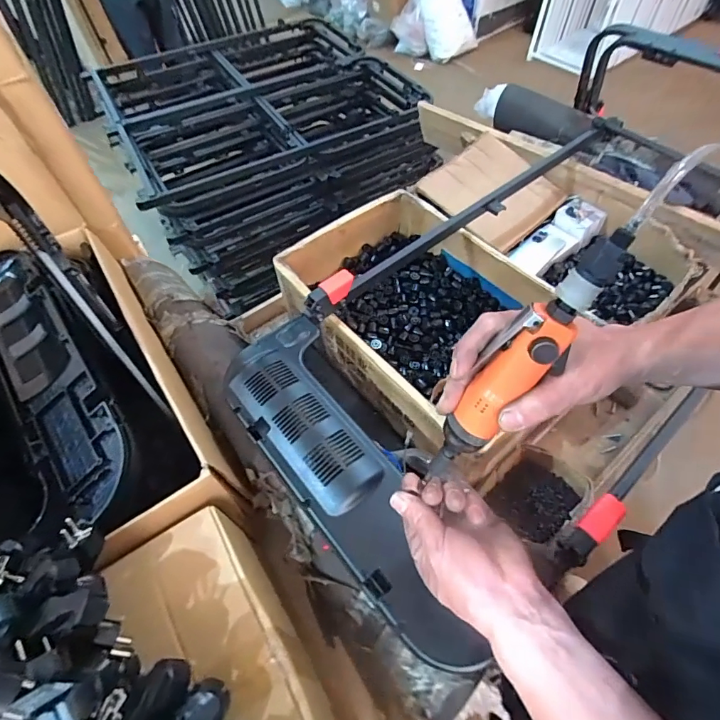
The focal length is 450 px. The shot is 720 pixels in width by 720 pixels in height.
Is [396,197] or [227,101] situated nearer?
[396,197]

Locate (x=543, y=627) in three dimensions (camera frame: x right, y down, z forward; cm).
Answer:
(14.5, 20.8, 36.2)

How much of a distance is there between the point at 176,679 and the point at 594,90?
4.527 feet

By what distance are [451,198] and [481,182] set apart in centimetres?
9.1

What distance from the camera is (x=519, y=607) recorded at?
370mm

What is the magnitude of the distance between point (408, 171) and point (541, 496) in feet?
4.560

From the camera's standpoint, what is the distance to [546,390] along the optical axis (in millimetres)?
332

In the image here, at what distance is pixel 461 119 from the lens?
111.5 centimetres

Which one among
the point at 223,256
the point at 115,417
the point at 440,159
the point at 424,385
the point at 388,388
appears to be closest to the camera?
the point at 115,417

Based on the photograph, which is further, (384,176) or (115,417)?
(384,176)

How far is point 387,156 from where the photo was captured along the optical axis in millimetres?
1597

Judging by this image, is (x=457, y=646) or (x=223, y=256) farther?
(x=223, y=256)

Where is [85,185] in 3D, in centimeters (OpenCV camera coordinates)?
(-46.4, -29.9, 76.3)

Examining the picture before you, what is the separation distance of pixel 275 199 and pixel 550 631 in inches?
56.66

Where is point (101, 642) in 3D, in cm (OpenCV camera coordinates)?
(-22.1, 24.0, 41.8)

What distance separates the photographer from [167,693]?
1.330 ft

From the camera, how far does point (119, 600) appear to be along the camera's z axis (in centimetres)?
49.2

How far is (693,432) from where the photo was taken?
2.374ft

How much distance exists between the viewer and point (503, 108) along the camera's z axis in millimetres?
1088

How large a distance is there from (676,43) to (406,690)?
1182 millimetres

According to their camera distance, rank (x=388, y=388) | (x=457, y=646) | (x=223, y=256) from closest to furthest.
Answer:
1. (x=457, y=646)
2. (x=388, y=388)
3. (x=223, y=256)

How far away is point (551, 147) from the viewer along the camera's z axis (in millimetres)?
1048

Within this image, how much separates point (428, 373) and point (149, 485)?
19.55 inches
